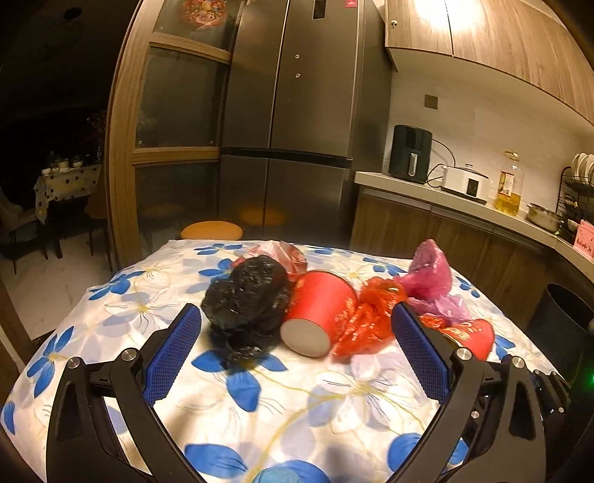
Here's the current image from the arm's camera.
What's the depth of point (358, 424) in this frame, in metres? Maybe 0.140 m.
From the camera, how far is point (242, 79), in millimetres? 924 mm from the camera.
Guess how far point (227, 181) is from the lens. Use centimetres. 115.1 cm or so.
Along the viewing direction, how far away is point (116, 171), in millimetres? The depth is 719 mm.
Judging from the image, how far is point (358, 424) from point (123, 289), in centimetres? Around 32.1 cm.
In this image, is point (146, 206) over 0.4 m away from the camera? Yep
